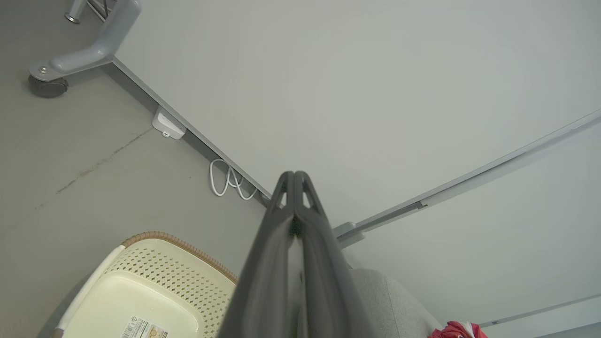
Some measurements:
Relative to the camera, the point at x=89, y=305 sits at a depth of 37.4 cm.
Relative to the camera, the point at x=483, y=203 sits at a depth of 81.7 cm.
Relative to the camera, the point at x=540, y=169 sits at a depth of 71.0 cm.
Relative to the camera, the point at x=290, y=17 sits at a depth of 53.5 cm.
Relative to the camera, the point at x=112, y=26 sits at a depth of 55.0 cm.
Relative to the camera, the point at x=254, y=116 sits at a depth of 68.1 cm.
